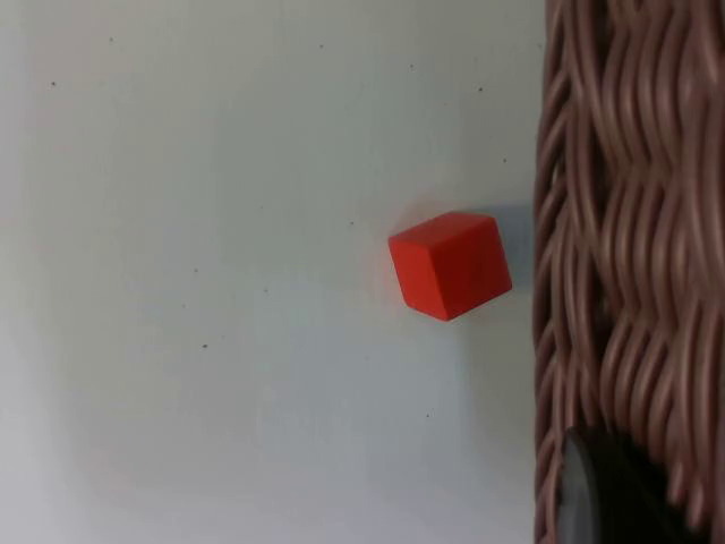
Which is more close to camera, the spot at pixel [414, 511] or the spot at pixel [197, 407]? Reply in plain English.
The spot at pixel [197, 407] is closer to the camera.

Along the viewing direction, how far away is the small red cube seen at [449, 263]? Reply in plain English.
The depth is 23.6 cm.

whether the spot at pixel [84, 299] is farther from the viewer than the spot at pixel [496, 27]
(yes/no)
no

Could you estimate how far the spot at pixel [589, 508] is from the camera? Reply in plain English.
Roughly 11.4 cm.

